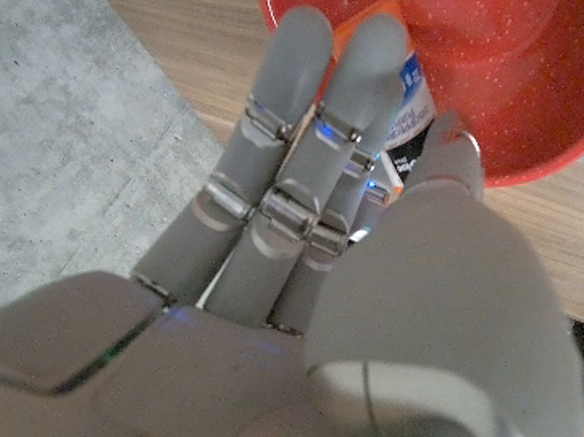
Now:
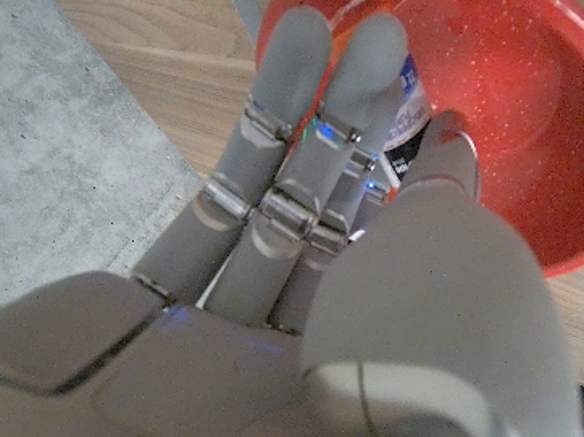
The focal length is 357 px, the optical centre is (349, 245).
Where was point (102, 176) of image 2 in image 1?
[99, 110]
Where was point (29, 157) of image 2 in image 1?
[24, 85]
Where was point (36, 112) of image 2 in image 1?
[27, 37]
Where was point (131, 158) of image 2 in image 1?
[127, 93]
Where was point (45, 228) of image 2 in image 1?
[46, 161]
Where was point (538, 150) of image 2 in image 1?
[540, 46]
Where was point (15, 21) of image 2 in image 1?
out of view
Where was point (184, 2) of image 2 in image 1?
out of view
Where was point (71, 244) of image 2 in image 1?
[73, 179]
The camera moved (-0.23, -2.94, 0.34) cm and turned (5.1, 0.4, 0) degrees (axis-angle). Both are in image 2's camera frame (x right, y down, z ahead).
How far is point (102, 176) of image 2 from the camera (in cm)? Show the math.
Same point in image 1: (99, 110)
Lens distortion: small, but non-square pixels can throw off triangulation
Estimated depth ≈ 38.0 cm
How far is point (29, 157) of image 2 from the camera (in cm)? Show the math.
Same point in image 1: (24, 85)
Lens distortion: small, but non-square pixels can throw off triangulation
Estimated depth ≈ 32.3 cm
